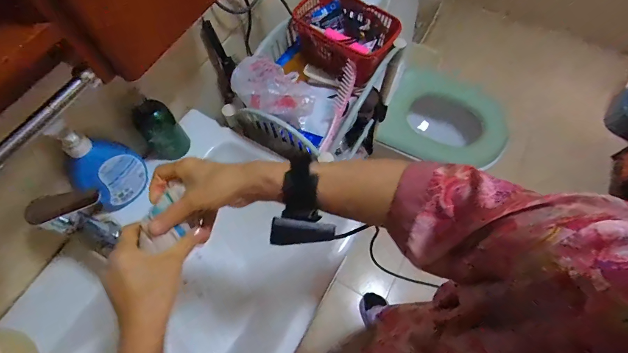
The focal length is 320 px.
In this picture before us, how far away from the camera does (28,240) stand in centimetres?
51.4

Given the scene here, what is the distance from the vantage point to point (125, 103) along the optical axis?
21.95 inches

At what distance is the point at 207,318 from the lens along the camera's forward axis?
662 millimetres

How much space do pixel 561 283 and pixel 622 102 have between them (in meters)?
1.61

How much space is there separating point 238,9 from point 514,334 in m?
0.73

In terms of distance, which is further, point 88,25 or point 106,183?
point 106,183

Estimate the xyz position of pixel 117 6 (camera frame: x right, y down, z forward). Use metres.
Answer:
(-0.223, -0.192, 0.355)

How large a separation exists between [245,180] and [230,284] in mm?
427

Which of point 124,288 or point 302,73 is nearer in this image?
point 124,288

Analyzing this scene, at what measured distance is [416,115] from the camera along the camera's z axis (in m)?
1.40

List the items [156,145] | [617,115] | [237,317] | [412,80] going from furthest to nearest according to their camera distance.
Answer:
[617,115], [412,80], [237,317], [156,145]

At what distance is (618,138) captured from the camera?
5.322ft

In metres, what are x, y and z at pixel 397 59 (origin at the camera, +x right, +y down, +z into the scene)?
(0.206, -0.292, 0.803)

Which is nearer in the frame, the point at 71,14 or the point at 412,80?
the point at 71,14

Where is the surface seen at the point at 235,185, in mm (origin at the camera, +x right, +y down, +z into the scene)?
(-86, 10, 353)

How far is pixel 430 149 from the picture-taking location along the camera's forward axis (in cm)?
133.5

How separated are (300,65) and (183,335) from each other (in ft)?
2.01

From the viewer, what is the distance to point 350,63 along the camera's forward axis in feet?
2.13

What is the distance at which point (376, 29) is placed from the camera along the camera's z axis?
0.71 meters

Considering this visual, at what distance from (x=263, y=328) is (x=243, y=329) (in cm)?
4.0

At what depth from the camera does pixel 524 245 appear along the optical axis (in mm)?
242

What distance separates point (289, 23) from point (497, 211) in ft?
2.01

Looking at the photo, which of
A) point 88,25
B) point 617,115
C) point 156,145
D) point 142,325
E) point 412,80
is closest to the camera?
point 142,325
